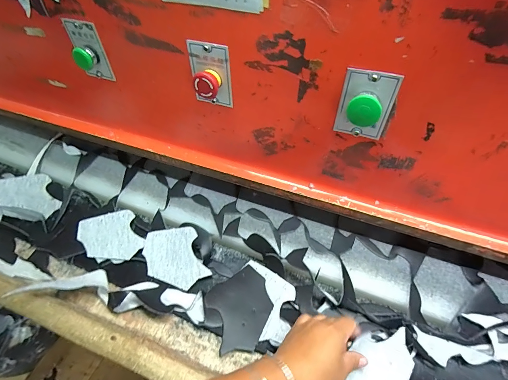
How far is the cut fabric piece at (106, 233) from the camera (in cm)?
55.5
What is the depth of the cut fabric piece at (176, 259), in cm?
52.2
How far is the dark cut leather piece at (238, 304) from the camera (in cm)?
46.7
